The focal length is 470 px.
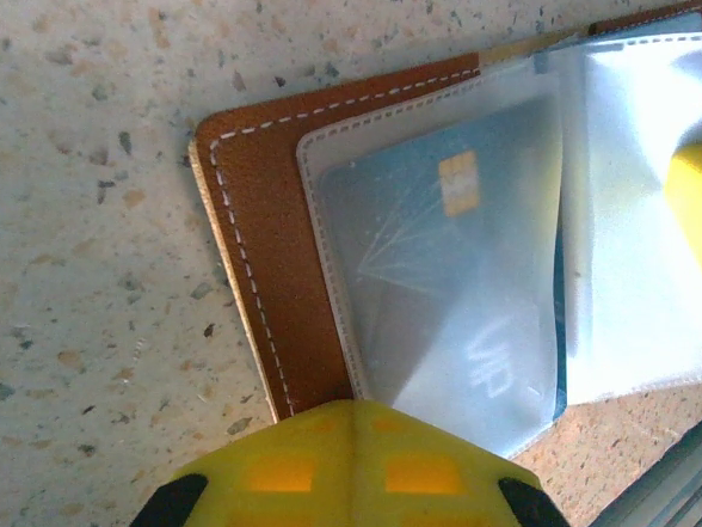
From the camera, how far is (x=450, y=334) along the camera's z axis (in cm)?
9.8

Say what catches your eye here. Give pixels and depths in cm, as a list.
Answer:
- teal credit card [441, 267]: 9.3 cm

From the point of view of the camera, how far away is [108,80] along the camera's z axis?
61 mm

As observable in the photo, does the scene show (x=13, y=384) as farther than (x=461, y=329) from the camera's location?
No

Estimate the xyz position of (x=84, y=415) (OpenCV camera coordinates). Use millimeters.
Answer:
(-40, 23, 69)

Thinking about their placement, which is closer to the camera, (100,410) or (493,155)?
(100,410)

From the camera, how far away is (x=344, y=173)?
7.8 cm

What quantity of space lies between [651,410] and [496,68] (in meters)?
0.175

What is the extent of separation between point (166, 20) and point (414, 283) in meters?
0.060

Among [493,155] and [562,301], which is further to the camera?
[562,301]

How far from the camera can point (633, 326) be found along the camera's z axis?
4.81 inches

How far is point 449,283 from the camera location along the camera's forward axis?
95 mm

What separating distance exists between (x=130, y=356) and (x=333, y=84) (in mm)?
55

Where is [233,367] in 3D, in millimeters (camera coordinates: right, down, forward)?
(-21, 18, 81)

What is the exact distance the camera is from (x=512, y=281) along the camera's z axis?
0.104m

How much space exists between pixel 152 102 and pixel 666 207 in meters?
0.111

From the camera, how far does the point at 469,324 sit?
0.101 metres

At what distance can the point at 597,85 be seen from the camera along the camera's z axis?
0.100 metres
